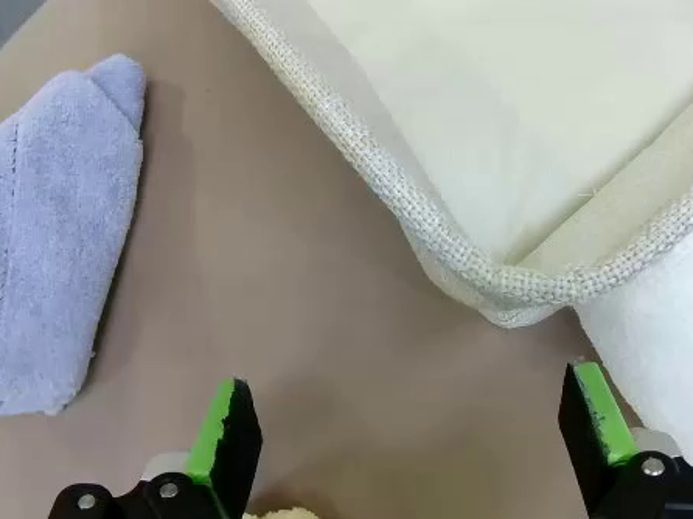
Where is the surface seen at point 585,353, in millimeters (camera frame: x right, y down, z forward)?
(103, 42, 227)

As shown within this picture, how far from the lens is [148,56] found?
0.287m

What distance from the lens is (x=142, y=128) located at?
0.283 m

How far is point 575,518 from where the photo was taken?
22.3cm

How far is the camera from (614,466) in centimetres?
9.6

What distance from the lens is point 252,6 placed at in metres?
0.131

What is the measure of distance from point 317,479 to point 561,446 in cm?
11.2

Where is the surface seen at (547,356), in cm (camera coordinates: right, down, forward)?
(8.6, 4.3, 23.1)

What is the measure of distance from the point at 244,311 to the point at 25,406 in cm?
13.2

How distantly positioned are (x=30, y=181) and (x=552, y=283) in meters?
0.223

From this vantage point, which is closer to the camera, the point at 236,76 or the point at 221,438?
the point at 221,438

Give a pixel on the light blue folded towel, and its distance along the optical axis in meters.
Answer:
[20, 247], 0.223 meters

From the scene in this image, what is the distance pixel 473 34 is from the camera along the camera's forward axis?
0.787ft

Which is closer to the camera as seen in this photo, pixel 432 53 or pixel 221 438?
pixel 221 438

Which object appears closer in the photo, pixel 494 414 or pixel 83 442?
pixel 494 414

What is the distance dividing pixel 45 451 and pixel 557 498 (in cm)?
27.8

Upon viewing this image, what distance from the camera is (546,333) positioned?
0.761 ft

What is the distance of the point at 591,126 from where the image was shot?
22.6 cm
